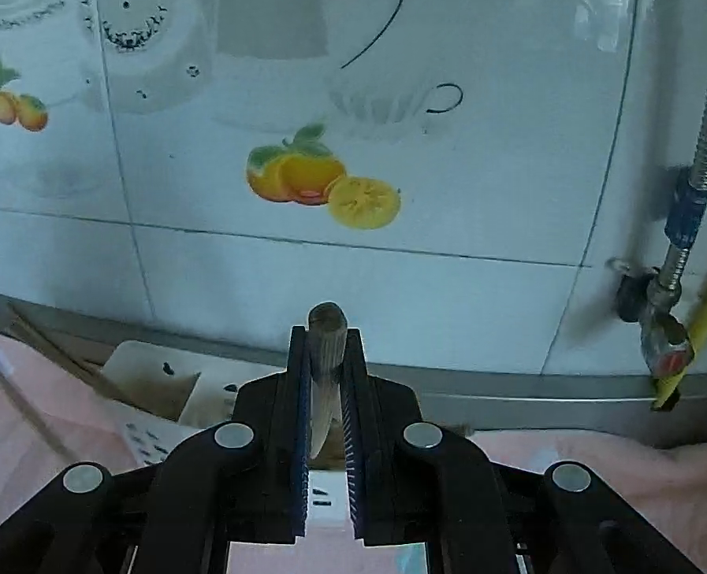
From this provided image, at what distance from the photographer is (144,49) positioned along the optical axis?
0.257 m

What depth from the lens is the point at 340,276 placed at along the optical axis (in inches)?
13.52

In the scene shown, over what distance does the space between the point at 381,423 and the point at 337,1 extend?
229 millimetres

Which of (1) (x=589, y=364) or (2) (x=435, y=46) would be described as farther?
(1) (x=589, y=364)

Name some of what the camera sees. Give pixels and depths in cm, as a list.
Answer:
- white tiled wall [478,0]: 22.1 cm
- white utensil holder [161,379]: 36.6 cm

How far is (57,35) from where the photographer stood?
0.252 metres

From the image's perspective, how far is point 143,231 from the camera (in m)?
0.344

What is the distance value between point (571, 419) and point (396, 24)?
0.331 m

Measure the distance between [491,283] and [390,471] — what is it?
0.893 ft

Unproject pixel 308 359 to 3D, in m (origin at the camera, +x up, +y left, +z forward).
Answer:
(-0.017, 0.010, 0.113)

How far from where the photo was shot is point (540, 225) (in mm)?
300

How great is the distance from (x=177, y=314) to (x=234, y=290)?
6.6 centimetres

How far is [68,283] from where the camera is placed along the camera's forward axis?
1.284 ft

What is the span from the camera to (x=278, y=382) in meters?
0.098

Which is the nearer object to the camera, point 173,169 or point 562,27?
point 562,27

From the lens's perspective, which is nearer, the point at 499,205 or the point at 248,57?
the point at 248,57

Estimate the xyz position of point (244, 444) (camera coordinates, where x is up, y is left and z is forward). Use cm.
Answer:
(-2.7, 1.8, 7.7)

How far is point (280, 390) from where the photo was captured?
0.095 m
